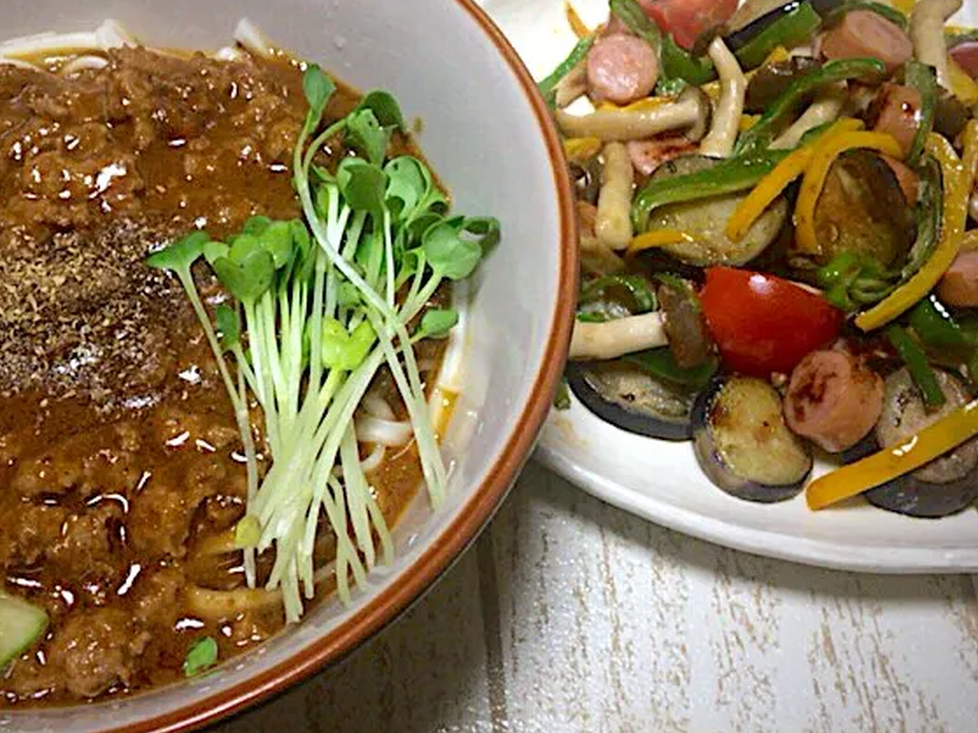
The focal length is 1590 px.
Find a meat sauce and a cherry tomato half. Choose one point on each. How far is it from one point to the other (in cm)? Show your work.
Meat sauce: at (58, 355), depth ≈ 34.5 cm
Cherry tomato half: at (765, 320), depth ≈ 37.7 cm
Difference in the image plane ≈ 16.1 cm
Depth difference = 37.7 - 34.5 = 3.2 cm
Distance = √(difference in the image plane² + depth difference²) = √(16.1² + 3.2²) = 16.4 cm
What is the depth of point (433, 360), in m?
0.35
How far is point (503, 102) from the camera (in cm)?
33.6
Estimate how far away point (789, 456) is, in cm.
37.0
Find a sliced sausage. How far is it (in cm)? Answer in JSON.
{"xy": [833, 398], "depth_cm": 36.8}
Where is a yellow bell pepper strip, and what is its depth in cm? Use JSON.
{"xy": [915, 448], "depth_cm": 36.5}
